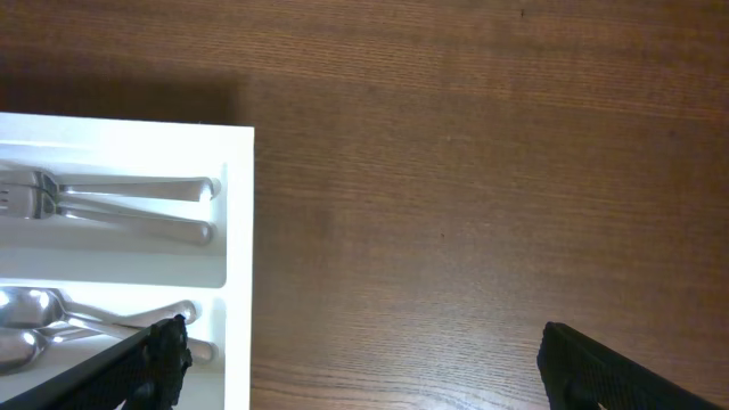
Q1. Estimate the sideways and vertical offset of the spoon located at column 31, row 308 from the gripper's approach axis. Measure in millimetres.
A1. Move the gripper 271 mm to the left and 131 mm down.

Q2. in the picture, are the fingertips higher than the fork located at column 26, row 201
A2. No.

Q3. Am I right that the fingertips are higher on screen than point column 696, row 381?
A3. Yes.

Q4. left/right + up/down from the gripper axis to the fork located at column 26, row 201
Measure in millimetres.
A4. The alignment correction needed for the fork located at column 26, row 201 in the gripper frame is 272 mm to the left and 50 mm down.

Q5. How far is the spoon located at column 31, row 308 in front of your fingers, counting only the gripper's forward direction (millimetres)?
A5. The spoon located at column 31, row 308: 163 mm.

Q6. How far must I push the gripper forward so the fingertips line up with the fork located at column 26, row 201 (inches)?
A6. Something like 7.7 in.

